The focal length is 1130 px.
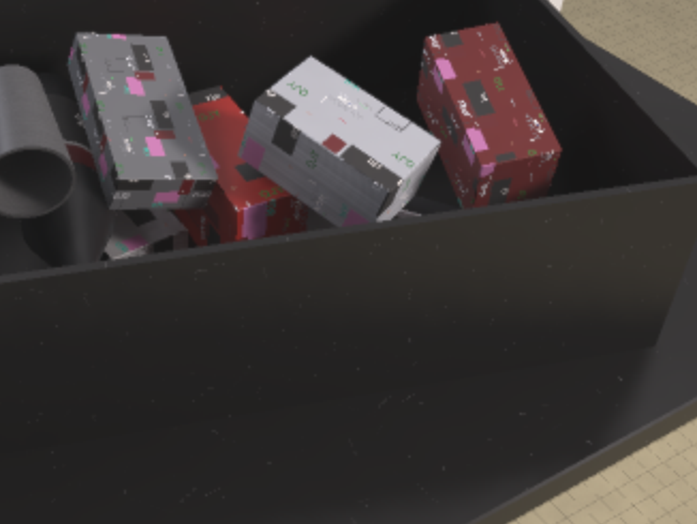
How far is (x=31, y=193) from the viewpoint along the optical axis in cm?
86.0

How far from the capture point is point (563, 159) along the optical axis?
1038mm

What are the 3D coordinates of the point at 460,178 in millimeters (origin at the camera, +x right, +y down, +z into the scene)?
(89, -68, 938)

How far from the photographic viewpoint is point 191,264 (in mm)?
743

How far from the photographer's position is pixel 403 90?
120.8 centimetres

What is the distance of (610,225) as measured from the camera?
2.783 ft

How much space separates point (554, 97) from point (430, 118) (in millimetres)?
123

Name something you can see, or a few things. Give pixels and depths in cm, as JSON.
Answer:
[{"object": "box", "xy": [336, 146], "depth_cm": 85.9}]

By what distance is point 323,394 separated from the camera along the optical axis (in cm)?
87.7

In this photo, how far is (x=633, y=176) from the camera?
93.8 centimetres

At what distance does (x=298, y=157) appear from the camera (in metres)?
0.877

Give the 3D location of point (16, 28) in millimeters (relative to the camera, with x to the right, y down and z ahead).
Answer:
(-307, -218, 1012)
